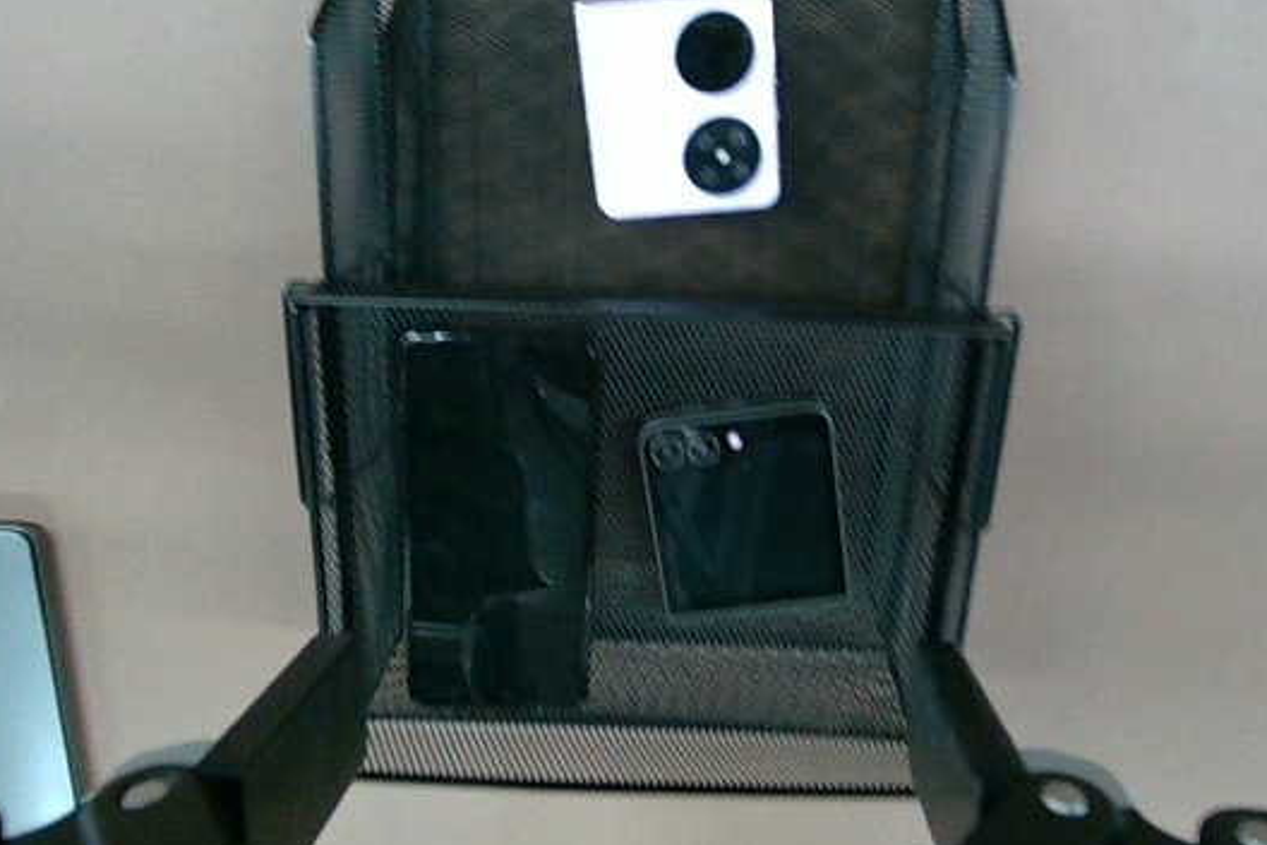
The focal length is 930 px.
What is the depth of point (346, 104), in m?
0.342
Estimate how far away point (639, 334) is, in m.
0.329
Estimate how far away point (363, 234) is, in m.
0.367
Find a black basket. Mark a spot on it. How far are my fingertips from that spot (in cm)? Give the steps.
Where the fingertips would meet: pixel (645, 663), depth: about 16.4 cm
Black basket: pixel (778, 699), depth: about 41.8 cm
Ahead = object depth - fingertip depth = 41.8 - 16.4 = 25.4 cm
Right of the fingertips: about 4.3 cm
Down from the fingertips: about 10.9 cm
Total distance = sqrt(ahead^2 + right^2 + down^2) = sqrt(25.4^2 + 4.3^2 + 10.9^2) = 28.0 cm
